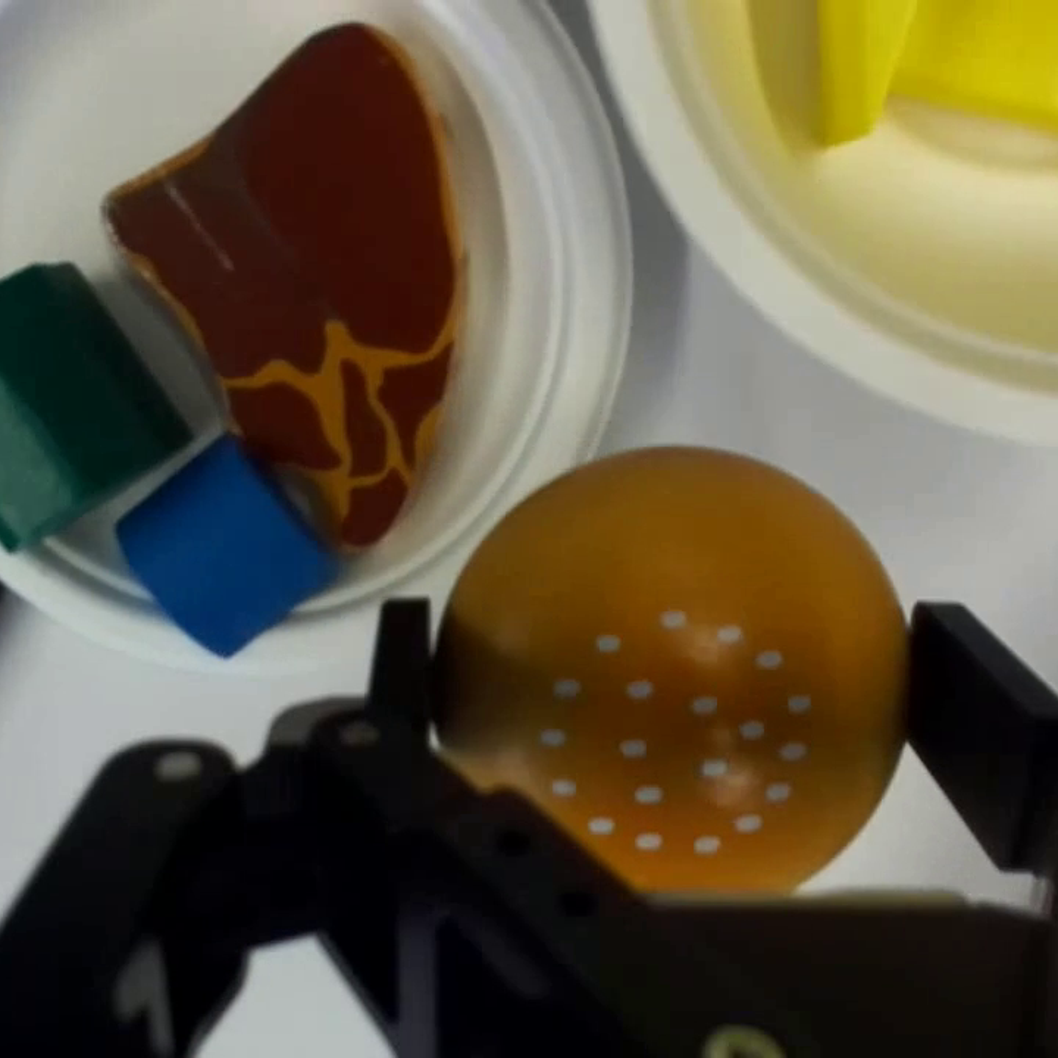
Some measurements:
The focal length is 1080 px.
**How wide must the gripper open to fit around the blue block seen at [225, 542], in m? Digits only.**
0.031

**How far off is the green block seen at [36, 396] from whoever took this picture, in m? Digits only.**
0.184

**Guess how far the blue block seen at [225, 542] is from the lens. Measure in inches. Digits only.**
7.8

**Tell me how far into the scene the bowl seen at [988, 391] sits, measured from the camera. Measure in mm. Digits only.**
172

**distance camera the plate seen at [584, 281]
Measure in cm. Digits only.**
19.0

